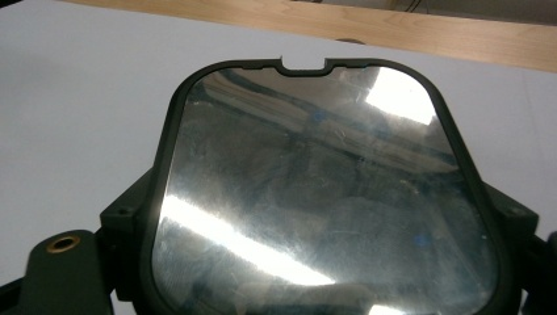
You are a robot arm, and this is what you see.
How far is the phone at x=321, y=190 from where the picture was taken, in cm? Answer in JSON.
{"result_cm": 8.5}
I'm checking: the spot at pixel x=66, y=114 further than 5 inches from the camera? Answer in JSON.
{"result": true}
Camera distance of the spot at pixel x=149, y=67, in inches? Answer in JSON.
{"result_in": 11.3}
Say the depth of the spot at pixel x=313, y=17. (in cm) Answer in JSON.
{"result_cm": 33.4}
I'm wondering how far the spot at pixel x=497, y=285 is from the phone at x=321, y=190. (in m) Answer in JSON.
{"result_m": 0.047}
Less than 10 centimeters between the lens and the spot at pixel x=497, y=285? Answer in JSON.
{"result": true}
